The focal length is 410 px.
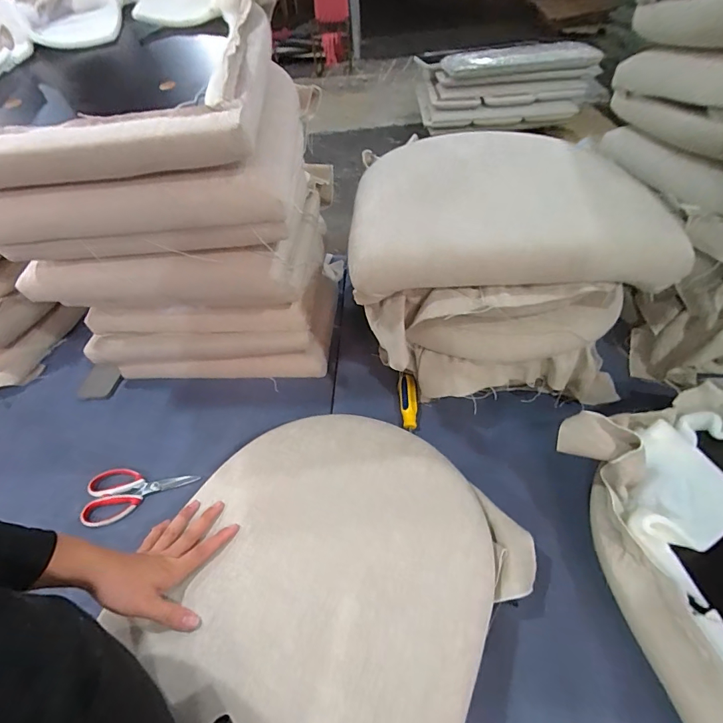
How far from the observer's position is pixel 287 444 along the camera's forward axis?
0.664m

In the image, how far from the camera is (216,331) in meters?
0.802

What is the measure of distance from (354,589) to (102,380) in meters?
0.732

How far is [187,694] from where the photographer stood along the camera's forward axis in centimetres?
45.0

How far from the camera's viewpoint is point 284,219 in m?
0.587

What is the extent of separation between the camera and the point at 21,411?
0.876 m

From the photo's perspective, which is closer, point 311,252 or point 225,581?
point 225,581

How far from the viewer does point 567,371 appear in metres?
0.684

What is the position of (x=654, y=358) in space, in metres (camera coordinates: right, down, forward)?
(0.559, -0.006, 0.782)

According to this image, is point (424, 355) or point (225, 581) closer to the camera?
point (225, 581)

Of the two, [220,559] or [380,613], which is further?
[220,559]

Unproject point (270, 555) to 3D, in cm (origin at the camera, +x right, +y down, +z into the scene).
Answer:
(-11.8, 25.3, 53.4)

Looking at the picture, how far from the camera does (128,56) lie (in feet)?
2.158

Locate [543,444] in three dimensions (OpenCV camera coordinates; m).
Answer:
(0.301, 0.137, 0.680)

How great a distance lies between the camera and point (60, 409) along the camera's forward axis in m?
0.869

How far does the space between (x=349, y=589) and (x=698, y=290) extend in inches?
29.80

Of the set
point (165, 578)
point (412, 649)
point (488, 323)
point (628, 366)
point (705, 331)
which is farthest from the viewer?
point (628, 366)

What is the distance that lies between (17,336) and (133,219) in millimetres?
612

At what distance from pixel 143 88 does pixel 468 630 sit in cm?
90.1

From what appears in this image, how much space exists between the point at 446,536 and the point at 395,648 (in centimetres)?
13.5

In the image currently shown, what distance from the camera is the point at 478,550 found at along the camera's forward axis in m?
0.513

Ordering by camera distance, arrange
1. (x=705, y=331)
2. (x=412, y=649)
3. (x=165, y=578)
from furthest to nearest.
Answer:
(x=705, y=331), (x=165, y=578), (x=412, y=649)

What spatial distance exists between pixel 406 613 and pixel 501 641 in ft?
0.542
